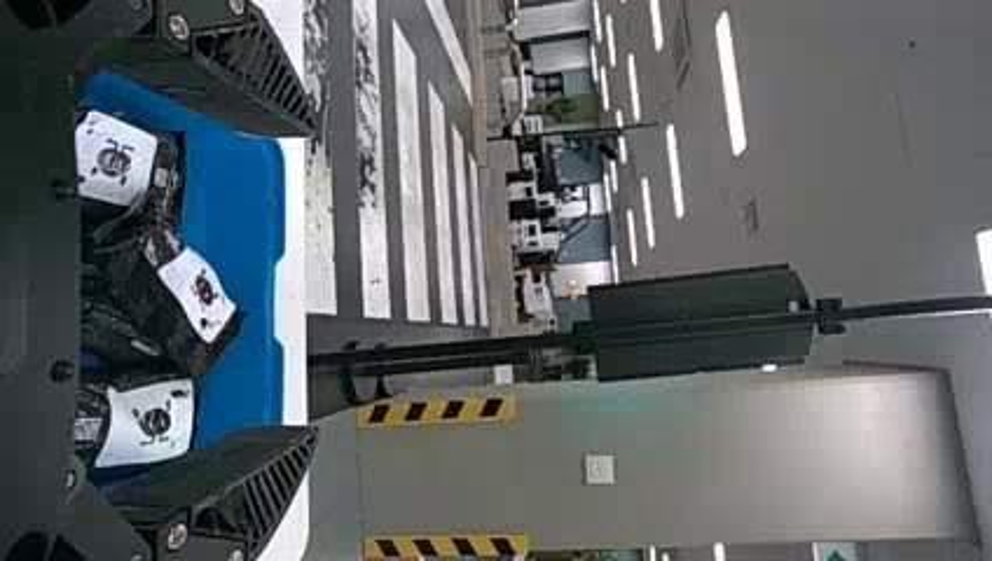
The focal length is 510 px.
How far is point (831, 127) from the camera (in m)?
2.958
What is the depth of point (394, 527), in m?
2.447
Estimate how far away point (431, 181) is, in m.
4.450
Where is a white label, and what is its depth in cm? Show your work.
Position in the image: (188, 274)
Edges: (176, 257), (221, 326)
Apparent size = sqrt((221 - 176)^2 + (326 - 257)^2) = 82 px
True size ≈ 6.0 cm
Depth = focal length * true size / apparent size = 510 * 6.0 / 82 = 37.3 cm
